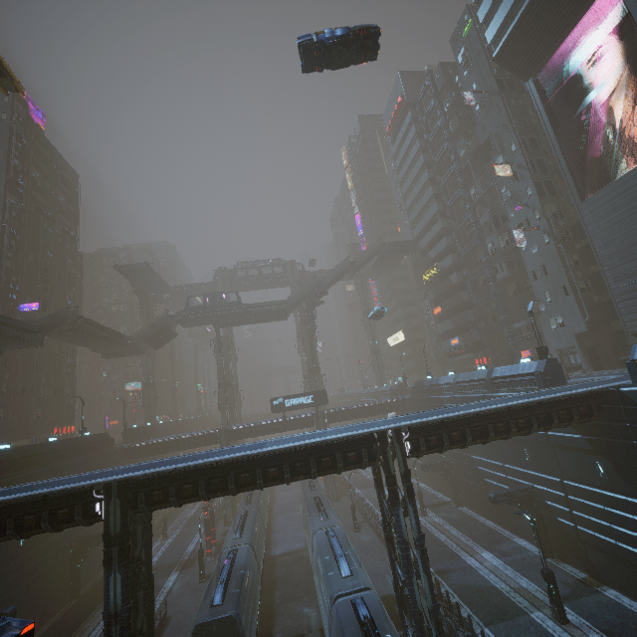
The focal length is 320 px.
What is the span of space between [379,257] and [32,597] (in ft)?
204

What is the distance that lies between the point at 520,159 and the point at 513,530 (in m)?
38.7

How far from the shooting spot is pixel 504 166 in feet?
131

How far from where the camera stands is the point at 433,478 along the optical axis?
137ft

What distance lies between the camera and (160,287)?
6600 centimetres

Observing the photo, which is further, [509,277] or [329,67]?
[509,277]

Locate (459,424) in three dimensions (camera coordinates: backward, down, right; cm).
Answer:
(-1705, 567, 754)

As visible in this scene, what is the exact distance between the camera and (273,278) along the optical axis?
73.2 metres

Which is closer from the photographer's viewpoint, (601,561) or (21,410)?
(601,561)

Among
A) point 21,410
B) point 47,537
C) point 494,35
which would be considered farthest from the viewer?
point 21,410

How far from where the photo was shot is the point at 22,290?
43031mm

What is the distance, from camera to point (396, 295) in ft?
255

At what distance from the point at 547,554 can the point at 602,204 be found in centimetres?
2869

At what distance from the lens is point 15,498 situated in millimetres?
13180

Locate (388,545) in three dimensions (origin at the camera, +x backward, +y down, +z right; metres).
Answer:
(-18.05, 12.89, 3.98)

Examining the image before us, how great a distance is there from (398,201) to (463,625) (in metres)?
64.6

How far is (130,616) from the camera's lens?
1391cm

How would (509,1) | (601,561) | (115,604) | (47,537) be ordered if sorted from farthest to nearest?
1. (509,1)
2. (47,537)
3. (601,561)
4. (115,604)

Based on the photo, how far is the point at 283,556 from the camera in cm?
3281

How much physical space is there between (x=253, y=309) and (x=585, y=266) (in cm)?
4322

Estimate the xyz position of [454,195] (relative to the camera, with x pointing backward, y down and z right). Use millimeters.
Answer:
(-47156, -18199, 20115)

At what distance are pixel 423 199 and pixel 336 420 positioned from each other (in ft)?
127

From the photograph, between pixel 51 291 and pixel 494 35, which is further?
pixel 51 291
